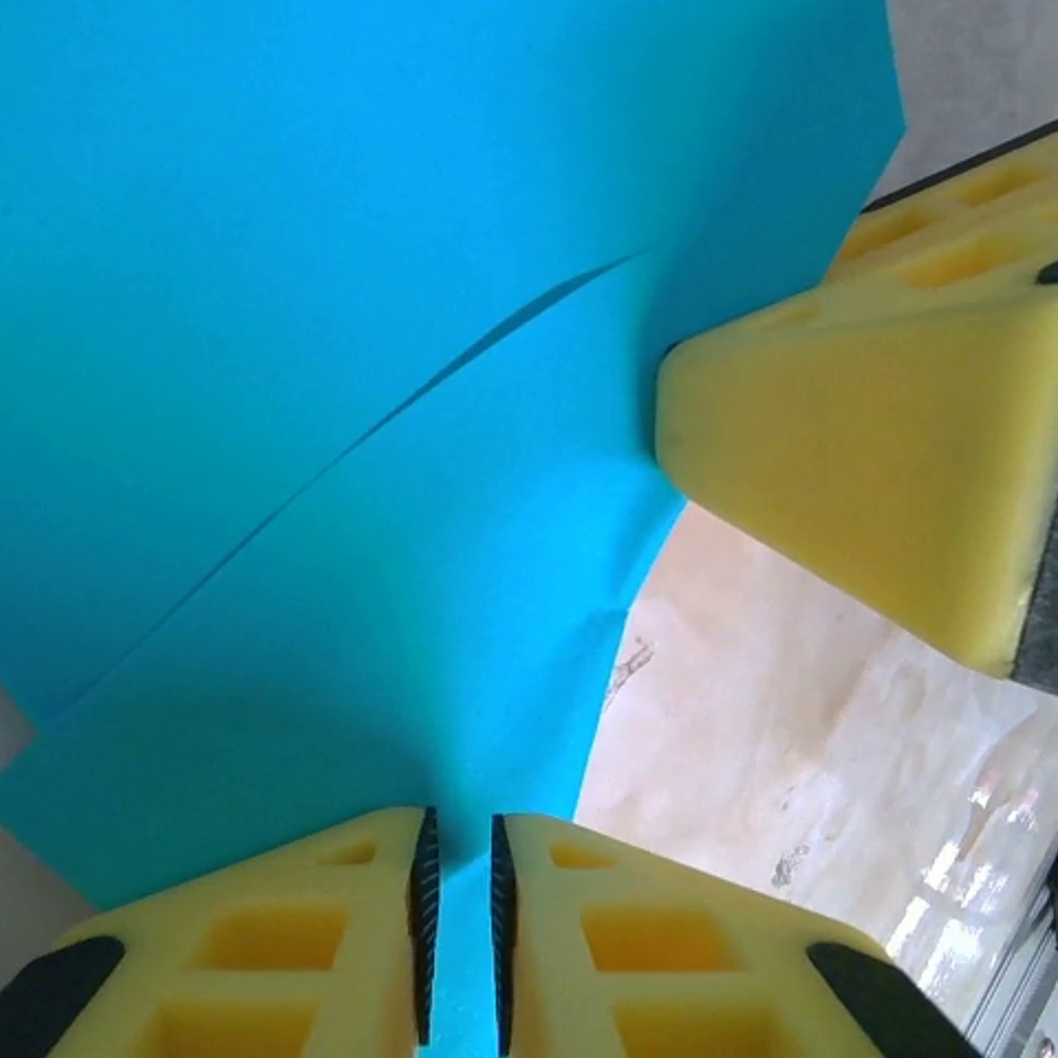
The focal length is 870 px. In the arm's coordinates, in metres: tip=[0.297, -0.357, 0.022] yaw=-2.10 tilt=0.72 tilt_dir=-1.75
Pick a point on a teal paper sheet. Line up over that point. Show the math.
Teal paper sheet: pixel (113, 263)
Where the gripper would land: (445, 837)
Error right in the image ≈ -0.030 m
Error up in the image ≈ 0.060 m
Image right, in the arm's axes = (cos(yaw), sin(yaw)) = (cos(-2.10), sin(-2.10)) = (-0.505, -0.863)
Image up, in the arm's axes = (-sin(yaw), cos(yaw)) = (0.863, -0.505)
Move = error right · image right + error up · image up = -0.030 · (-0.505, -0.863) + 0.060 · (0.863, -0.505) = (0.067, -0.004) m
Target = tip + move = (0.297, -0.357) + (0.067, -0.004) = (0.364, -0.361) m
Length of the move = √(0.067² + (-0.004)²) = 0.067 m
Already lined up (within 0.02 m)? 0.067 ≥ 0.02, so no
